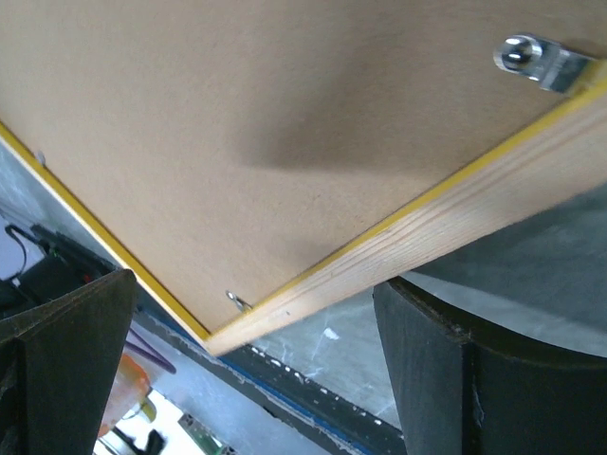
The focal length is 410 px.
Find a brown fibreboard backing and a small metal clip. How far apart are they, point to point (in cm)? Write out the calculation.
Brown fibreboard backing: at (244, 123), depth: about 15.0 cm
Small metal clip: at (529, 56), depth: about 8.3 cm
Gap across the image: about 6.2 cm
Depth gap = 15.0 - 8.3 = 6.7 cm
Straight-line distance = sqrt(gap across the image^2 + depth gap^2) = sqrt(6.2^2 + 6.7^2) = 9.1 cm
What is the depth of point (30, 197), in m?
0.498
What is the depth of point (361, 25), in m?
0.101
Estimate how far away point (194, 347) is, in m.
0.423
